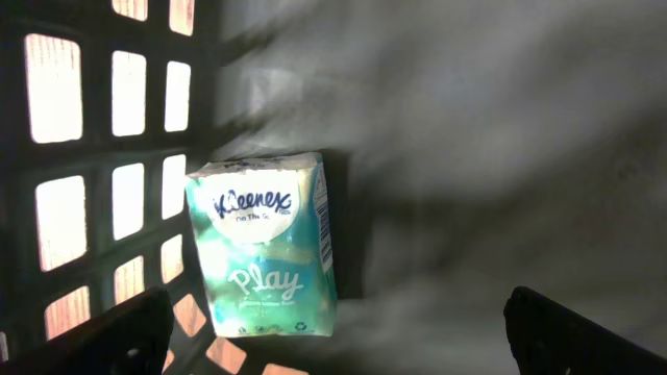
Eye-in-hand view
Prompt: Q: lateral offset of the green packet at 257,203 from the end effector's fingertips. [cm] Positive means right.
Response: -2.9

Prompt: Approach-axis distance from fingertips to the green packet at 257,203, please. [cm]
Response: 4.2

